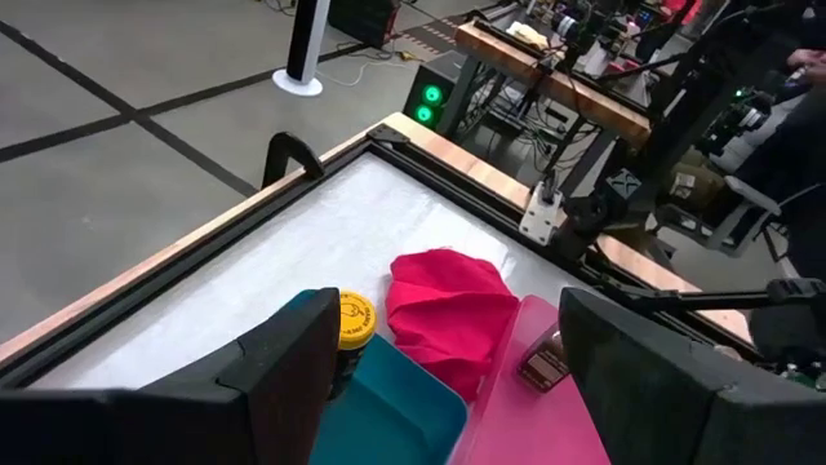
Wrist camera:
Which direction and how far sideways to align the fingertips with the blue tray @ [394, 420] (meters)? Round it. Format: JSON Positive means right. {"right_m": -0.03}
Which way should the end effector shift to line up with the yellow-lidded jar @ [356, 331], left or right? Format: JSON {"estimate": "left"}
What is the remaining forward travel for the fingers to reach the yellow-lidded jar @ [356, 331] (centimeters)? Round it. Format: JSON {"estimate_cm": 18}
